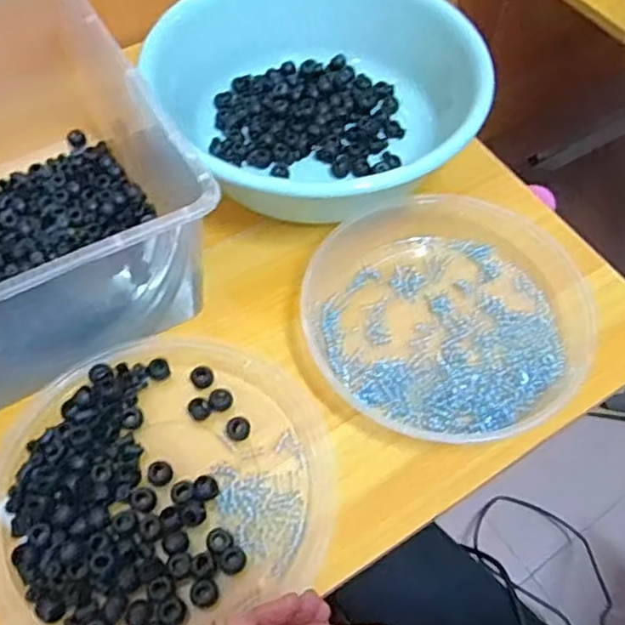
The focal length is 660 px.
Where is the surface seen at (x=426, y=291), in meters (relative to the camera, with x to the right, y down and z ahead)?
(0.098, -0.018, 0.558)

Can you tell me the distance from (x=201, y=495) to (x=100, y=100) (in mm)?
396

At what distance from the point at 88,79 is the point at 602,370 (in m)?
0.537

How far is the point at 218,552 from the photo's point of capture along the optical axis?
436 millimetres

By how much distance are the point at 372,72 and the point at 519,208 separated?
21.5 centimetres

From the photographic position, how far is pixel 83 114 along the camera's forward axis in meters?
0.646

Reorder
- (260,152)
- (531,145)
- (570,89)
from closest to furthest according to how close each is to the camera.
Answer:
(260,152)
(570,89)
(531,145)

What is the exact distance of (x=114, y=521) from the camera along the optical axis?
1.472ft

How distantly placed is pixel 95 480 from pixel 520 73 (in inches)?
39.23

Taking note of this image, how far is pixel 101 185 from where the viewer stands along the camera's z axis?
0.613 meters

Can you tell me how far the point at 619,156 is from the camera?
1059 millimetres

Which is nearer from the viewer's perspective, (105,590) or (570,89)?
(105,590)

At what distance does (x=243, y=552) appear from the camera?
43.6cm

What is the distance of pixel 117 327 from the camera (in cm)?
54.3

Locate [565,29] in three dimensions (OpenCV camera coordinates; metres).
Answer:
(0.399, -0.446, 1.020)

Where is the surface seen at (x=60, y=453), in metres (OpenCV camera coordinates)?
(-0.174, 0.098, 0.466)

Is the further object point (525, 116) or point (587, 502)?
point (525, 116)

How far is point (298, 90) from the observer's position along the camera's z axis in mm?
672

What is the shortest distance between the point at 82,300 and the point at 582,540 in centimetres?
74.1

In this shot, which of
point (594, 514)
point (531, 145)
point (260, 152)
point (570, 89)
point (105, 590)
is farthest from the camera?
point (531, 145)

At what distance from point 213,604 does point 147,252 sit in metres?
0.269

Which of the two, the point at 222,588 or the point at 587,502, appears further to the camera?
the point at 587,502

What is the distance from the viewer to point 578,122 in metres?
1.092
